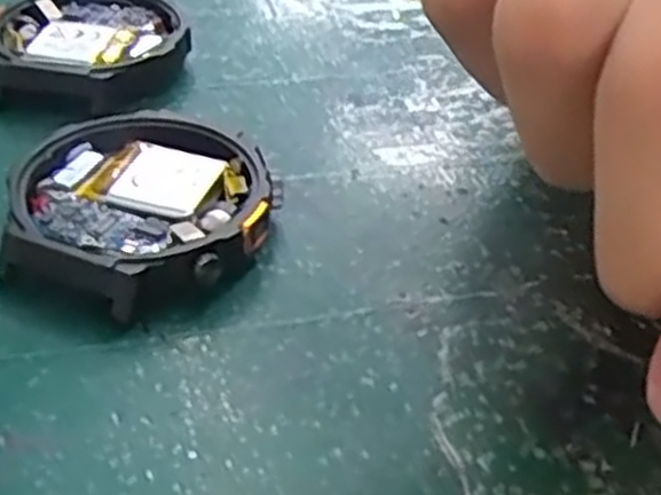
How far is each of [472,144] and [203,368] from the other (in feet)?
0.300

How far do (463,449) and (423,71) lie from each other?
0.402 ft

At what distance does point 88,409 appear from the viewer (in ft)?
0.458

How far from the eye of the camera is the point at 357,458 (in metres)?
0.135

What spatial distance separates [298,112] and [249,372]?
0.283 feet

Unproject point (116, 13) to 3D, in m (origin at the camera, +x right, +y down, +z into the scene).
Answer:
(-0.056, -0.061, 0.235)

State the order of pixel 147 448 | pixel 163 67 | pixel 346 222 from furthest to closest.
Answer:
pixel 163 67
pixel 346 222
pixel 147 448

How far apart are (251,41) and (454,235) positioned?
9.5 centimetres

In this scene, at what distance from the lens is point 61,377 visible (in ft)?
0.474

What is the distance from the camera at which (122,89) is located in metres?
0.210

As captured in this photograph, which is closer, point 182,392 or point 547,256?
point 182,392

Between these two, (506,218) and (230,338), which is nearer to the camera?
(230,338)

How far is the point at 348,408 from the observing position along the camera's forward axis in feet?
0.471

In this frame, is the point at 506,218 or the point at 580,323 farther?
the point at 506,218

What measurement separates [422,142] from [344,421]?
8.7cm

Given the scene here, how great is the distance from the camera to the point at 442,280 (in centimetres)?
16.9

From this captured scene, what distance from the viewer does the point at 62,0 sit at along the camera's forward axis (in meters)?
0.235

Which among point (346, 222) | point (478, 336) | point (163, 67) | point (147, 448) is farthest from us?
point (163, 67)

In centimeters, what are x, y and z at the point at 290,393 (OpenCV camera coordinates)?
(-0.6, 2.3, 14.5)

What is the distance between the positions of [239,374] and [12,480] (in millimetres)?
39

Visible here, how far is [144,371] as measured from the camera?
146 mm

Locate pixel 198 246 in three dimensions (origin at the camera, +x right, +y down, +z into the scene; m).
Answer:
(-0.023, 0.000, 0.156)

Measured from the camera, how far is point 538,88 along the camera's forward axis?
124 mm
